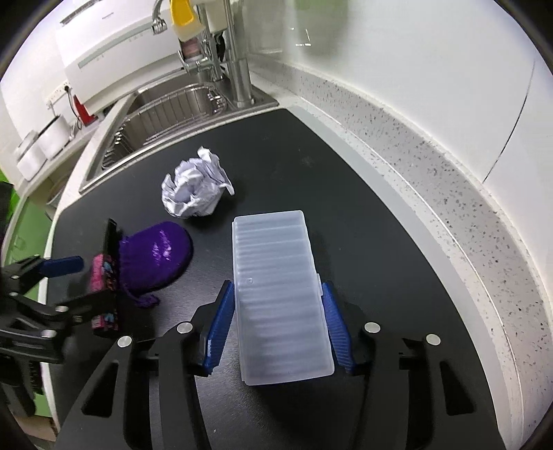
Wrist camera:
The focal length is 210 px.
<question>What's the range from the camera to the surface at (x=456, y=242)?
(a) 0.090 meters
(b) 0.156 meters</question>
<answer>b</answer>
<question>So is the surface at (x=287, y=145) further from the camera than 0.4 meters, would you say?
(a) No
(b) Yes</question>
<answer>a</answer>
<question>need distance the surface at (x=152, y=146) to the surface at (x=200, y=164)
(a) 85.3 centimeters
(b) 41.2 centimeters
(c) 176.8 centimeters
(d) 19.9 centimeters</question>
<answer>d</answer>
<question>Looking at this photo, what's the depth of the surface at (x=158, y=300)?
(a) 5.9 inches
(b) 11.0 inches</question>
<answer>a</answer>
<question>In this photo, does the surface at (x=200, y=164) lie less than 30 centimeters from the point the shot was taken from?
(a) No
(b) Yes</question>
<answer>b</answer>
